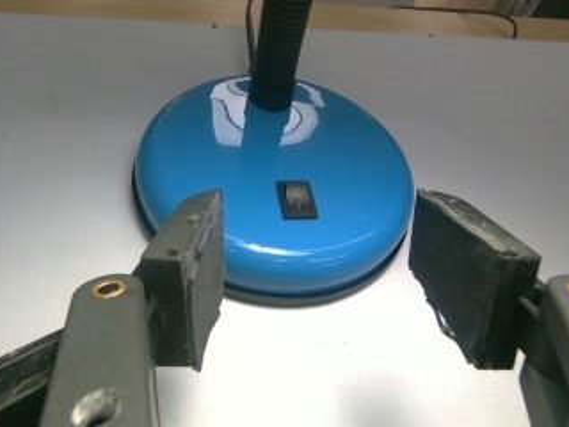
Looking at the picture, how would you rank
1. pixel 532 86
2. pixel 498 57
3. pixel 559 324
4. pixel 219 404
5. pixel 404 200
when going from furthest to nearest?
pixel 498 57 → pixel 532 86 → pixel 404 200 → pixel 219 404 → pixel 559 324

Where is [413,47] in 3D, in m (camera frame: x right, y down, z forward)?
(0.116, -0.150, 0.349)

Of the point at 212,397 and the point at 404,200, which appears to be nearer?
the point at 212,397

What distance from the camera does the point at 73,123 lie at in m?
0.214

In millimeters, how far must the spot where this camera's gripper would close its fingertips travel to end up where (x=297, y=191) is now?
62

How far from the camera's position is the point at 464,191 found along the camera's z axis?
23.3 centimetres

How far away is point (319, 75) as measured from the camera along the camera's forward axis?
29.1 centimetres

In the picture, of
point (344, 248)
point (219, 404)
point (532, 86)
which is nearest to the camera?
point (219, 404)

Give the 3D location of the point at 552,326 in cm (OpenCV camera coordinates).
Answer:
(4.4, 1.9, 6.3)

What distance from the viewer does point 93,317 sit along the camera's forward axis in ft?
0.196

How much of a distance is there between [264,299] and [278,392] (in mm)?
37

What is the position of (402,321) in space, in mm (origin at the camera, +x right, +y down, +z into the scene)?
(52, 47, 169)

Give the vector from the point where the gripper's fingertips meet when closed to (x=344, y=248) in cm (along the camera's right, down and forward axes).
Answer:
(1.7, 0.7, 4.8)

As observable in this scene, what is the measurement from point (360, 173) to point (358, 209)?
2.3 cm

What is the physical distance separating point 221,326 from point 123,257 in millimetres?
53

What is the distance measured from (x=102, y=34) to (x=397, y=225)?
0.821ft

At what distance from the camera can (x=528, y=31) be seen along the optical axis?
0.458m

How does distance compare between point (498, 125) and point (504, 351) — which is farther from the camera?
point (498, 125)

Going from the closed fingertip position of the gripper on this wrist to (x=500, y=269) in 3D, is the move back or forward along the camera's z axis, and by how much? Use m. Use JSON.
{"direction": "back", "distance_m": 0.041}

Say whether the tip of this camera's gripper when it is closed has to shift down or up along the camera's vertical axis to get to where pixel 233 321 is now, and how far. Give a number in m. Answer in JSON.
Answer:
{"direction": "down", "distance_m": 0.036}

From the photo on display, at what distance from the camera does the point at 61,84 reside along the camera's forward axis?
23.4 cm

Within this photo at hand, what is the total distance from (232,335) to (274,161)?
0.081 m

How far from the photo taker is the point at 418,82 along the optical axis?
12.19 inches

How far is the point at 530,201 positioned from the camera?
238 millimetres

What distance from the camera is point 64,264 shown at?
0.159 m

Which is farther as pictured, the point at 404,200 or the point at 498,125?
the point at 498,125

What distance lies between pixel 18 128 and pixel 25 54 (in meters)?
0.078
